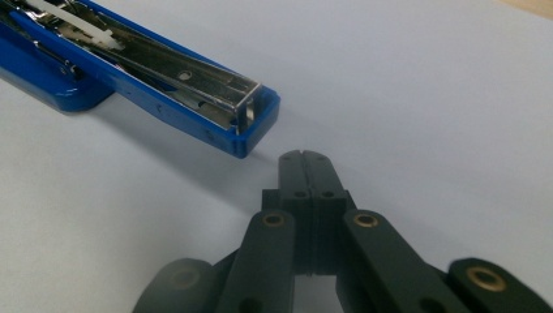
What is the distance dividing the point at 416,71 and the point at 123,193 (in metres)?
0.16

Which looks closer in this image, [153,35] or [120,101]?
[153,35]

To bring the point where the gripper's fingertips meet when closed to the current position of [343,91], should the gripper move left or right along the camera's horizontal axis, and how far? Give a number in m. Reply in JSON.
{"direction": "right", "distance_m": 0.027}

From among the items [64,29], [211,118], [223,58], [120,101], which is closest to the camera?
[211,118]

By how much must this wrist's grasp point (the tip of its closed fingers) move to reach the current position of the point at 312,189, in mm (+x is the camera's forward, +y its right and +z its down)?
(-33, 1, 3)

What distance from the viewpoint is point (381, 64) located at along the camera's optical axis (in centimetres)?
16.4

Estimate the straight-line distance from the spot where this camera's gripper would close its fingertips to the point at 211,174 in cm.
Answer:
3.6

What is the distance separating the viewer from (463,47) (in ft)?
0.59

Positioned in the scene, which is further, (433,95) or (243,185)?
(433,95)

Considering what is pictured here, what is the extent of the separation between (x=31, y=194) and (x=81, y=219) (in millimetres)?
23

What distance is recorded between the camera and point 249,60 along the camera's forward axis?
0.16 metres

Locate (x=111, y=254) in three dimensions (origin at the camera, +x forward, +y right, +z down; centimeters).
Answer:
(9.7, -5.7, 3.4)

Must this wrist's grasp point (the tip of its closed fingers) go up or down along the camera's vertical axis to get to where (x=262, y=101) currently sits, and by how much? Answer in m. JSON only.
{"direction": "up", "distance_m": 0.024}

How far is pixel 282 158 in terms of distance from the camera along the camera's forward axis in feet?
0.36

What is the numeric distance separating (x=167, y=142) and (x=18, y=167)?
57 millimetres

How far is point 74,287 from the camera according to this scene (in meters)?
0.09

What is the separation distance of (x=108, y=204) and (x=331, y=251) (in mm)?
84

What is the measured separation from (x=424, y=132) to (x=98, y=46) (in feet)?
0.48

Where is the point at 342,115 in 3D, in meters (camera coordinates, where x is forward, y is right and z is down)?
(0.140, 0.033, -0.020)

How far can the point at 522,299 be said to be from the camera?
0.158ft

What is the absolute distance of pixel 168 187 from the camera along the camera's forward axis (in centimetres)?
11.2

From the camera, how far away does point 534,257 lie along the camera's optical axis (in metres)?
0.11

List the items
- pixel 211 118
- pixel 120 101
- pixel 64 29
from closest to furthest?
pixel 211 118
pixel 64 29
pixel 120 101

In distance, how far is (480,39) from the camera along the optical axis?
185 mm

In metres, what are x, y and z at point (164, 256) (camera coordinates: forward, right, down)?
(0.098, -0.039, 0.035)
